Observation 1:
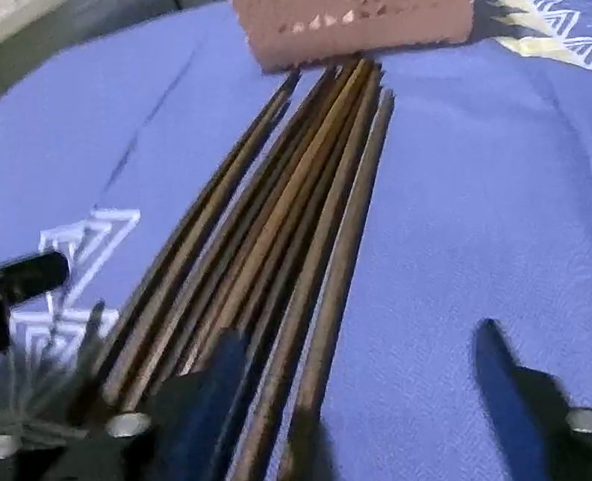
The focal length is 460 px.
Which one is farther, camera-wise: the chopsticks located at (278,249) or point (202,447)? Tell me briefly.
The chopsticks located at (278,249).
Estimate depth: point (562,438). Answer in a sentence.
The depth is 6.8 centimeters.
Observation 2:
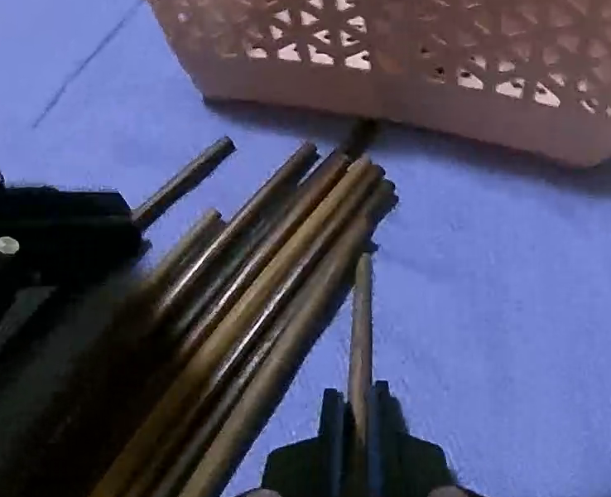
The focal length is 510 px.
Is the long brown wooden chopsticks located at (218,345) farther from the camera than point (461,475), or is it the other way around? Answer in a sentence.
My answer is the long brown wooden chopsticks located at (218,345).
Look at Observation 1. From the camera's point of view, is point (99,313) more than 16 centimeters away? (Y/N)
Y.
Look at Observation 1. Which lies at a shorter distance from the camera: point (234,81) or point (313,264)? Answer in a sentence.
The closer one is point (313,264).
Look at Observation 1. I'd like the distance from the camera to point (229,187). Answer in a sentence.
The camera is 23.2 centimeters from point (229,187).
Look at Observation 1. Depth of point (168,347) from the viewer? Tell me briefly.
17.8 centimeters or so.
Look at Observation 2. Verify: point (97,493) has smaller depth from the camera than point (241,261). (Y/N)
Y.
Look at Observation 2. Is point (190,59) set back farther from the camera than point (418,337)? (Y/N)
Y.
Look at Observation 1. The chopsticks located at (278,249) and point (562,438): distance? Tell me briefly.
About 14.1 centimeters apart.
